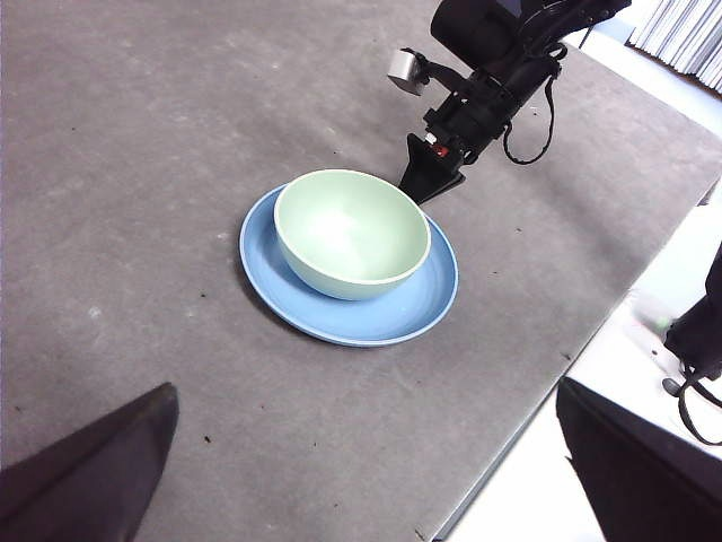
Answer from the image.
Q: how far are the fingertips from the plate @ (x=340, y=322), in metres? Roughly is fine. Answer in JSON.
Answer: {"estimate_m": 0.31}
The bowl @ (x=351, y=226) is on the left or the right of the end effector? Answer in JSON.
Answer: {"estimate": "left"}
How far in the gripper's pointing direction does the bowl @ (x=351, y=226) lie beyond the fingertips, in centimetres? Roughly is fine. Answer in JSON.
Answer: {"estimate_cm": 38}
